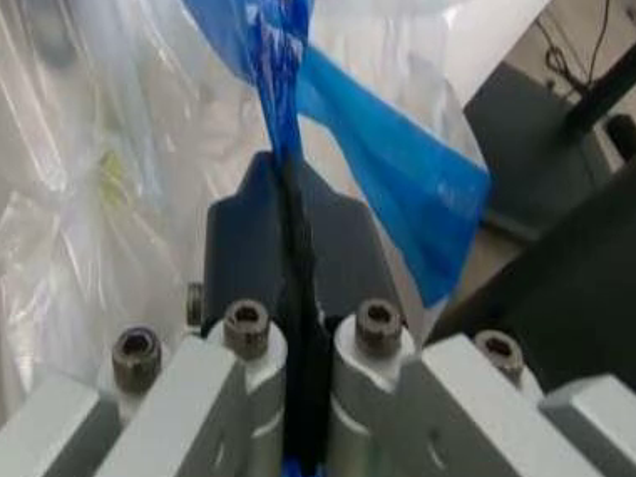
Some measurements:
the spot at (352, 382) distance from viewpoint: 88mm.
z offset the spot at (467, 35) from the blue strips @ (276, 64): 409mm.
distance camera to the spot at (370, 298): 100mm.
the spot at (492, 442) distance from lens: 69mm.
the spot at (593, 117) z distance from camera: 1346mm.
